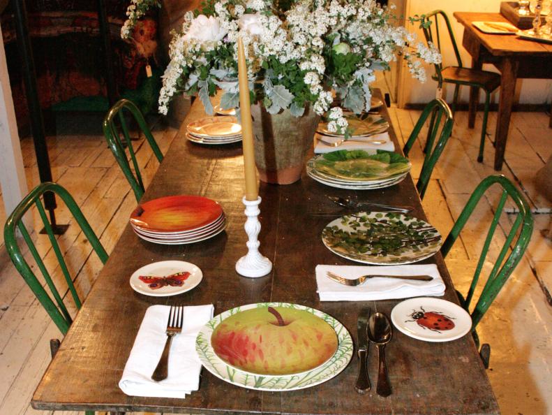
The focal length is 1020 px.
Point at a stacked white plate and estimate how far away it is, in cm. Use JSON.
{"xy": [351, 182], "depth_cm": 245.8}
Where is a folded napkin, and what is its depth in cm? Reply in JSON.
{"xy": [377, 284], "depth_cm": 203.8}
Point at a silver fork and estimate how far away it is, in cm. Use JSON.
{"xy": [369, 277], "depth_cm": 205.1}
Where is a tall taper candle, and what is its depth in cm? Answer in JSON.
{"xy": [246, 126], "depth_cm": 193.2}
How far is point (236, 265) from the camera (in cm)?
210.4
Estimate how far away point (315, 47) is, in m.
2.187
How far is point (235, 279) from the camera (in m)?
2.073
